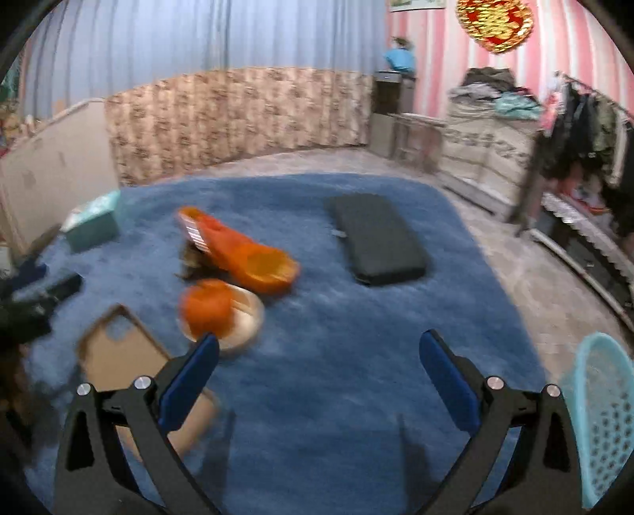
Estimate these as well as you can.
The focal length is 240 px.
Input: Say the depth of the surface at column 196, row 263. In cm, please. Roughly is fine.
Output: 21 centimetres
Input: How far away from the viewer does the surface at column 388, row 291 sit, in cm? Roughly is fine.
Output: 22 centimetres
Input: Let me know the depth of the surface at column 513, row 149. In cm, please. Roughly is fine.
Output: 120 centimetres
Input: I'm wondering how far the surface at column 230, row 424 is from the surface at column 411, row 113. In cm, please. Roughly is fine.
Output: 296 centimetres
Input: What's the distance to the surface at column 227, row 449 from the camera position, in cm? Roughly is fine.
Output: 11 centimetres
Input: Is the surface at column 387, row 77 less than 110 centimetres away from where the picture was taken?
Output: nope
